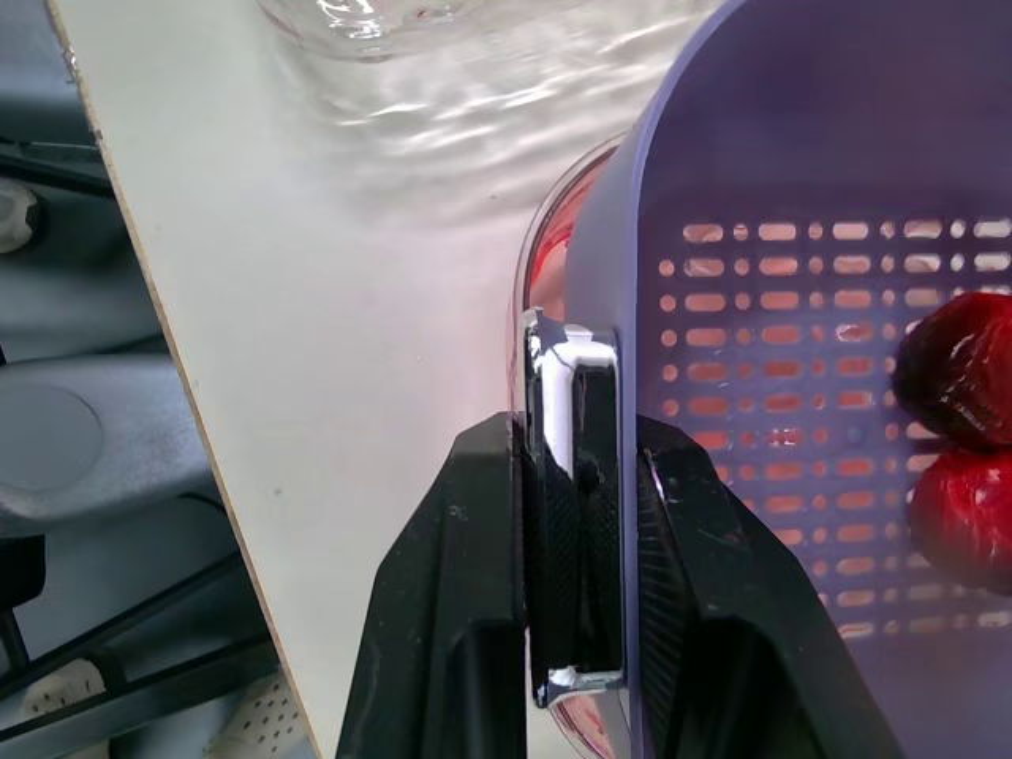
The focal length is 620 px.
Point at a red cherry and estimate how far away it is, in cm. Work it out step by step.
Position in the image: (954, 364)
Edges: (952, 301), (952, 440)
Apparent size = 440 - 301 = 139 px
Actual size ≈ 3.5 cm
Depth = focal length · actual size / apparent size = 620 · 3.5 / 139 = 15.6 cm
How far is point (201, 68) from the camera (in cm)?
19.7
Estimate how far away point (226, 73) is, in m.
0.20
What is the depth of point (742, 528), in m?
0.07
